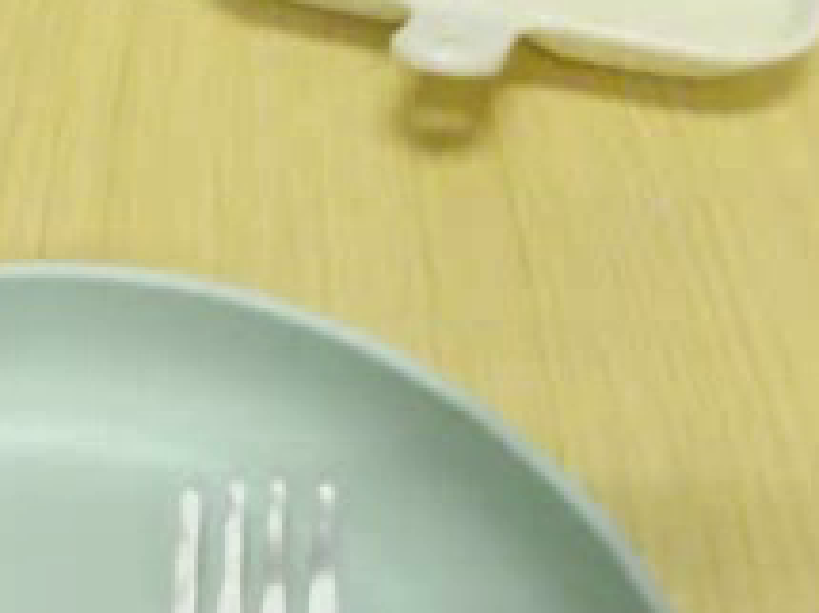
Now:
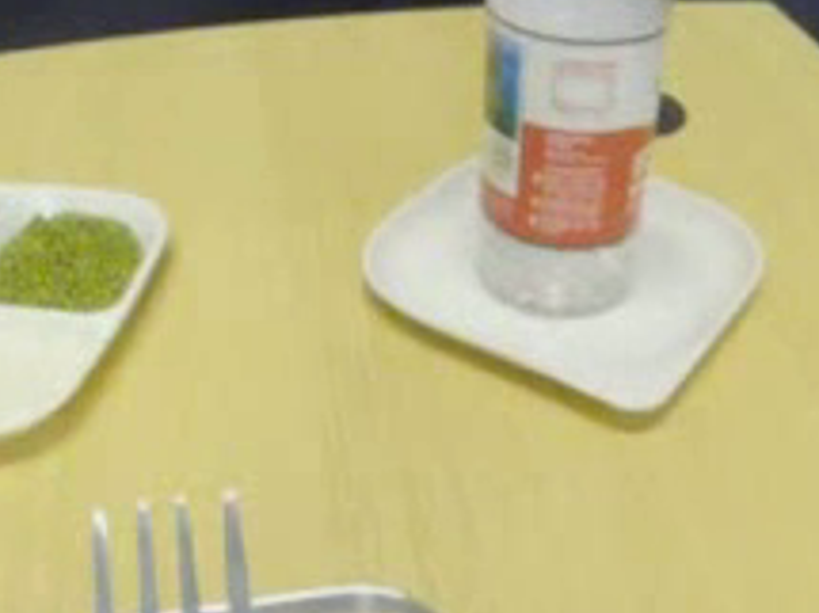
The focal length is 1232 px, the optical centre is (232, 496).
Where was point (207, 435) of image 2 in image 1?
out of view
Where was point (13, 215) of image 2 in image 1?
out of view
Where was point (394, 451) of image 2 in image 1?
out of view
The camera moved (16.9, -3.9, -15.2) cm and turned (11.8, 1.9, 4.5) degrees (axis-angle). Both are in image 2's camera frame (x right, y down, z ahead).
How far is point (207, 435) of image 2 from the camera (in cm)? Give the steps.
Match in image 1: out of view, so can't triangulate
Depth ~ 41.0 cm
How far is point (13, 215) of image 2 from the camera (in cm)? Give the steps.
Match in image 1: out of view, so can't triangulate
Depth ~ 50.1 cm
